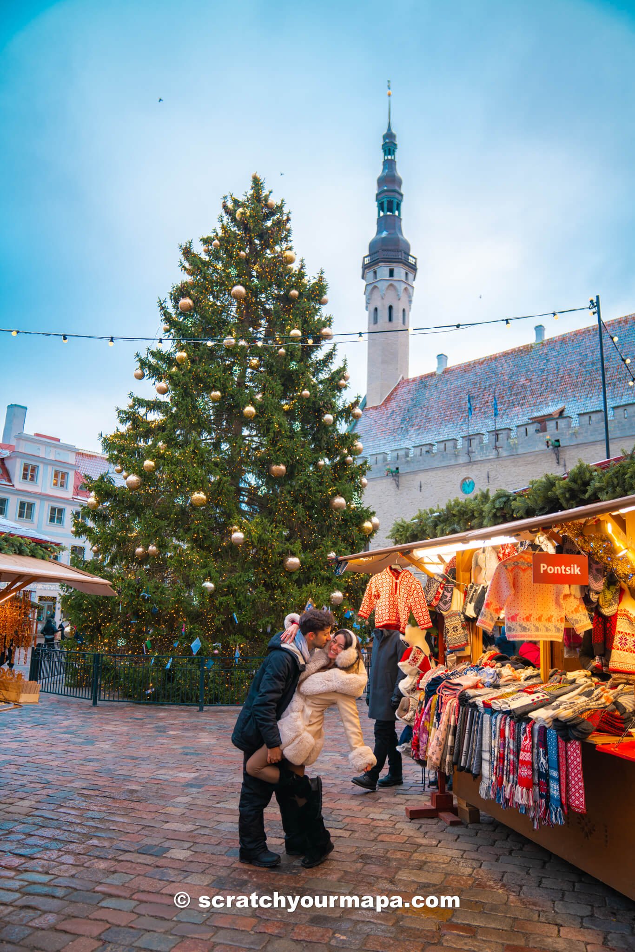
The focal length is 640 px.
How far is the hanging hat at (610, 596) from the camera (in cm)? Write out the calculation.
Endpoints: (611, 571), (607, 616)
Real size ≈ 37.3 cm
Size in pixels = √((611 - 607)² + (616 - 571)²) = 45 px
Distance from the camera = focal length × real size / size in pixels = 640 × 37.3 / 45 = 530.5 cm
